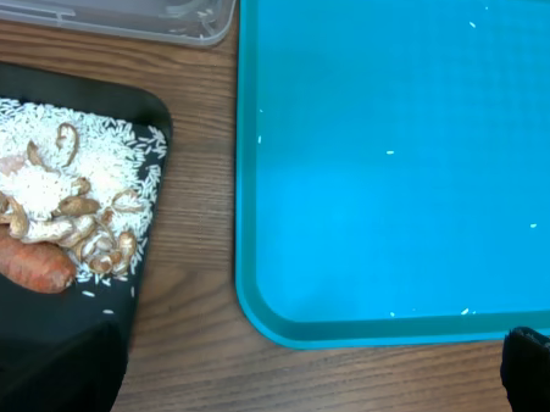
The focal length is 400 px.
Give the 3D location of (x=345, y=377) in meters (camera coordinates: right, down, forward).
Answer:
(0.050, 0.121, 0.277)

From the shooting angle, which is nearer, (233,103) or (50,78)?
(50,78)

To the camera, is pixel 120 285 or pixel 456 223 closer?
pixel 120 285

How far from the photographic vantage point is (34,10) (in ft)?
0.943

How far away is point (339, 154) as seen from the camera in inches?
11.60

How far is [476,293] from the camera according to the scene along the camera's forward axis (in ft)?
0.952

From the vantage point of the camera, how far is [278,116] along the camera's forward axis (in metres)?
0.294

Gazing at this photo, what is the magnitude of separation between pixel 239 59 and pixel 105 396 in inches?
9.45

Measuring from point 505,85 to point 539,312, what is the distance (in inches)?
7.46

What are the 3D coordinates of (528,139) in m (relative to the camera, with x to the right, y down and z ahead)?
(0.214, -0.056, 0.312)

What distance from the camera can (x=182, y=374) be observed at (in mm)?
268

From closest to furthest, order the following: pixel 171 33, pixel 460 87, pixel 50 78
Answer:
pixel 50 78 → pixel 171 33 → pixel 460 87

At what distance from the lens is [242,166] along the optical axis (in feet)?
0.901

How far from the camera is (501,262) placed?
0.295m

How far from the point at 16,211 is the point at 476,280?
12.30 inches

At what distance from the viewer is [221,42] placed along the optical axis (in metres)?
0.303

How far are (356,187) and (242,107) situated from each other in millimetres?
101

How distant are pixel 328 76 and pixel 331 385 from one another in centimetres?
22.8

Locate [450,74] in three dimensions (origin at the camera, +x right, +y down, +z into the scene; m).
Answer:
(0.145, -0.109, 0.313)

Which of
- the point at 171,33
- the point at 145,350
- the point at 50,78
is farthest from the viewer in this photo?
the point at 171,33

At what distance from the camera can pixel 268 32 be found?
11.91 inches

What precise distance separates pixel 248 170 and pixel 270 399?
0.158 metres

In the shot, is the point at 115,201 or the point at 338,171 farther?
the point at 338,171
